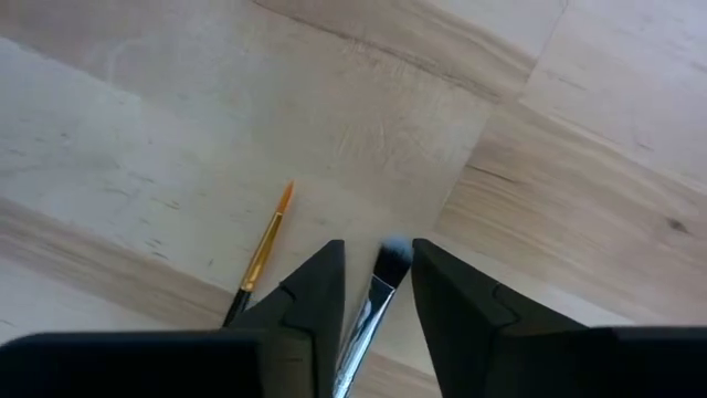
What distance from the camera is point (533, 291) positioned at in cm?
11.1

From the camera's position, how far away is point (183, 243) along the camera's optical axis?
10.8cm

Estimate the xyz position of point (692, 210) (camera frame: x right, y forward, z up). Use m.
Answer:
(0.101, 0.106, -0.004)

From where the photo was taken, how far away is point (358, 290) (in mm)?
111

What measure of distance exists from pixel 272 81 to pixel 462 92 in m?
0.05

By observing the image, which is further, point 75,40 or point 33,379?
point 75,40

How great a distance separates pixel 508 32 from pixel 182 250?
0.11 m

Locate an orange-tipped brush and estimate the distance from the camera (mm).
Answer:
(265, 245), 108 mm

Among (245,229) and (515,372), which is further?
(245,229)

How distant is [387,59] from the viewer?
9.8 centimetres

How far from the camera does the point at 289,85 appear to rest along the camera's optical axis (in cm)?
9.9

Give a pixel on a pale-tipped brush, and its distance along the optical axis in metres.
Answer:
[389,262], 0.109 metres

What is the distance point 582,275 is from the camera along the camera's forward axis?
11.0cm

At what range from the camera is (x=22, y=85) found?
0.324 ft

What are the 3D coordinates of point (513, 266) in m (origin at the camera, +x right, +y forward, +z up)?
(0.049, 0.109, -0.022)

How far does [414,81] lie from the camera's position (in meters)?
0.10

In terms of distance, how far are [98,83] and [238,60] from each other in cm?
3.9

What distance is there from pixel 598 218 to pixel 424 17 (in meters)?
0.08
